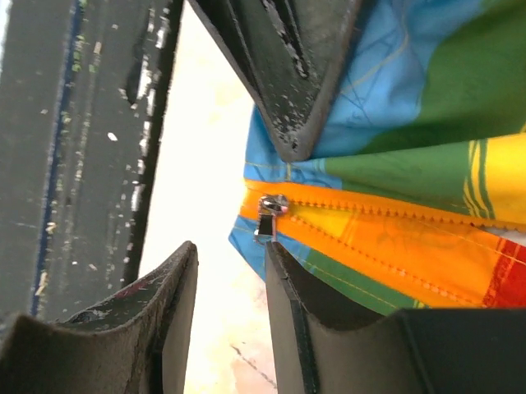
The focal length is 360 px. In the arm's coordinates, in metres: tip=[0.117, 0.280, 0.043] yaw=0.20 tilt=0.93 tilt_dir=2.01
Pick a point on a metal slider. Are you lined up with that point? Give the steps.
Metal slider: at (271, 209)
Going straight down, the gripper lands at: (245, 244)
Gap right in the image ≈ 0.013 m
Gap up in the image ≈ 0.016 m
Image right, in the arm's axes = (cos(yaw), sin(yaw)) = (cos(0.20), sin(0.20)) = (0.980, 0.199)
Image up, in the arm's axes = (-sin(yaw), cos(yaw)) = (-0.199, 0.980)
Move = gap right · image right + gap up · image up = 0.013 · (0.980, 0.199) + 0.016 · (-0.199, 0.980) = (0.010, 0.018) m
Target = tip + move = (0.117, 0.280) + (0.010, 0.018) = (0.127, 0.298) m
Distance to move = √(0.010² + 0.018²) = 0.021 m
Lined up (within 0.02 m)? 0.021 ≥ 0.02, so no
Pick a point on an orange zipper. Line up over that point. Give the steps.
Orange zipper: at (403, 247)
Going straight down, the gripper lands at: (245, 244)
Gap right in the image ≈ 0.067 m
Gap up in the image ≈ 0.001 m
Image right, in the arm's axes = (cos(yaw), sin(yaw)) = (cos(0.20), sin(0.20)) = (0.980, 0.199)
Image up, in the arm's axes = (-sin(yaw), cos(yaw)) = (-0.199, 0.980)
Move = gap right · image right + gap up · image up = 0.067 · (0.980, 0.199) + 0.001 · (-0.199, 0.980) = (0.065, 0.014) m
Target = tip + move = (0.117, 0.280) + (0.065, 0.014) = (0.182, 0.294) m
Distance to move = √(0.065² + 0.014²) = 0.066 m
Already lined up (within 0.02 m)? 0.066 ≥ 0.02, so no
